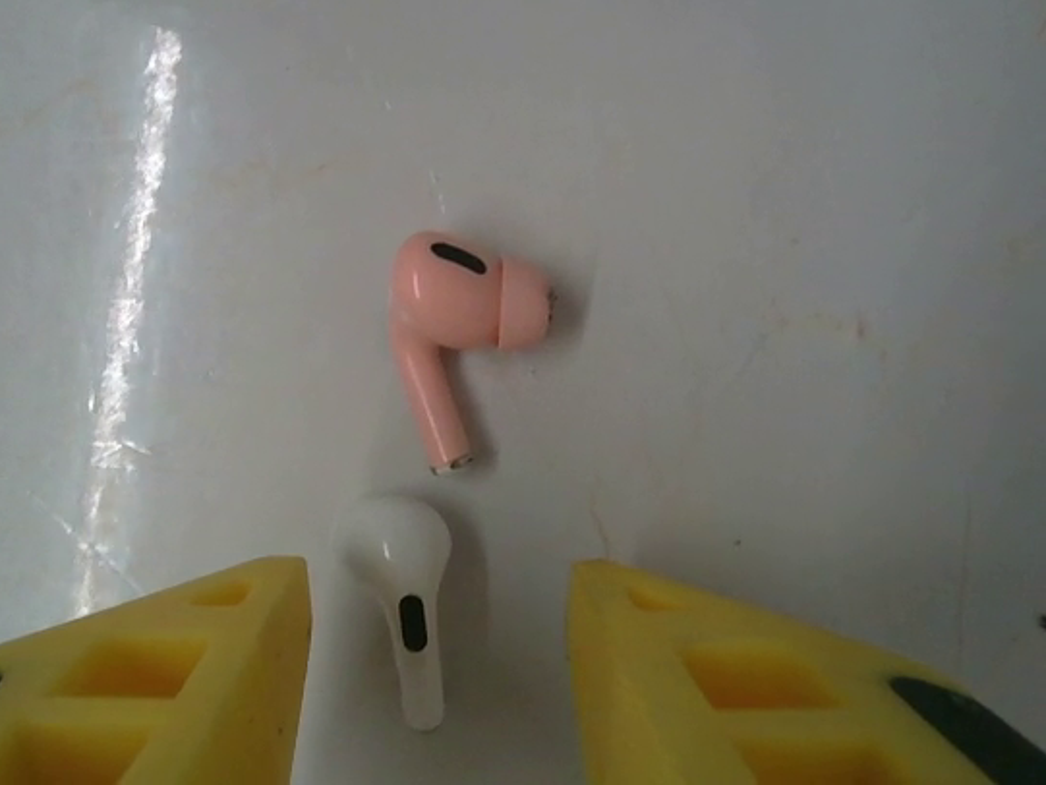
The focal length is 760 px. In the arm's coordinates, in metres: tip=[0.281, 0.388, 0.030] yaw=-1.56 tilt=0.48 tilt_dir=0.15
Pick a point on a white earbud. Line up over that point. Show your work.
White earbud: at (395, 544)
Spot straight below the gripper: (442, 572)
Gap right in the image ≈ -0.006 m
Gap up in the image ≈ 0.004 m
Image right, in the arm's axes = (cos(yaw), sin(yaw)) = (cos(-1.56), sin(-1.56)) = (0.011, -1.000)
Image up, in the arm's axes = (-sin(yaw), cos(yaw)) = (1.000, 0.011)
Move = gap right × image right + gap up × image up = -0.006 × (0.011, -1.000) + 0.004 × (1.000, 0.011) = (0.004, 0.006) m
New position = tip + move = (0.281, 0.388) + (0.004, 0.006) = (0.285, 0.394) m
Length of the move = √(0.004² + 0.006²) = 0.007 m
Lined up already (within 0.02 m)? 0.007 < 0.02, so yes
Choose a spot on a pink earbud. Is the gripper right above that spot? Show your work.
Pink earbud: at (459, 296)
Spot straight below the gripper: (442, 572)
Gap right in the image ≈ 0.002 m
Gap up in the image ≈ 0.037 m
Image right, in the arm's axes = (cos(yaw), sin(yaw)) = (cos(-1.56), sin(-1.56)) = (0.011, -1.000)
Image up, in the arm's axes = (-sin(yaw), cos(yaw)) = (1.000, 0.011)
Move = gap right × image right + gap up × image up = 0.002 × (0.011, -1.000) + 0.037 × (1.000, 0.011) = (0.037, -0.002) m
New position = tip + move = (0.281, 0.388) + (0.037, -0.002) = (0.318, 0.386) m
Length of the move = √(0.037² + (-0.002)²) = 0.037 m
Lined up (within 0.02 m)? 0.037 ≥ 0.02, so no
